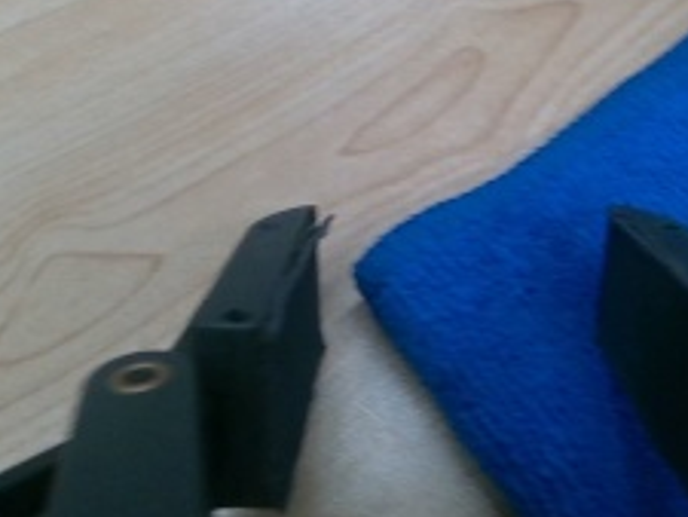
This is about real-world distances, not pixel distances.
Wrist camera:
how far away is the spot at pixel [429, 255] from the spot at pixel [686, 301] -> 1.4 inches
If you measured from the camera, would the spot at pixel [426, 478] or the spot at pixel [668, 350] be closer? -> The spot at pixel [668, 350]
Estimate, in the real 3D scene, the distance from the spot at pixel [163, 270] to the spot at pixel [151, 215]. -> 0.4 inches
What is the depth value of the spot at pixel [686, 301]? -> 2.7 inches
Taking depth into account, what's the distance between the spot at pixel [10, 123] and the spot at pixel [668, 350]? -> 4.8 inches
